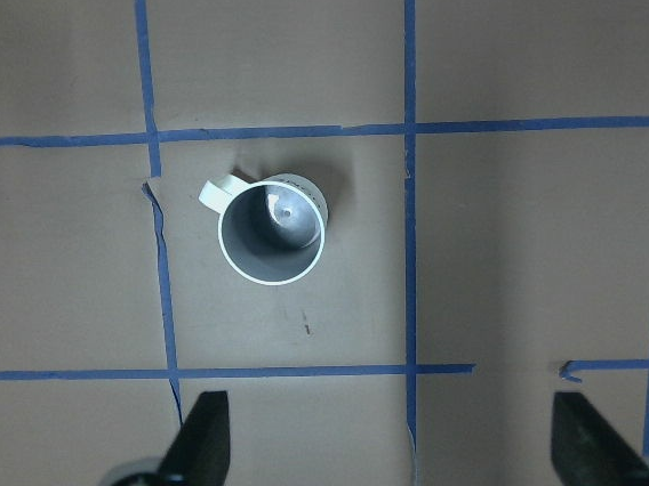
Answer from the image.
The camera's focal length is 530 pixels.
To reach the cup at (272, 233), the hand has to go left.
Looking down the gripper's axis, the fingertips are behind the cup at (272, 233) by 35.2 cm.
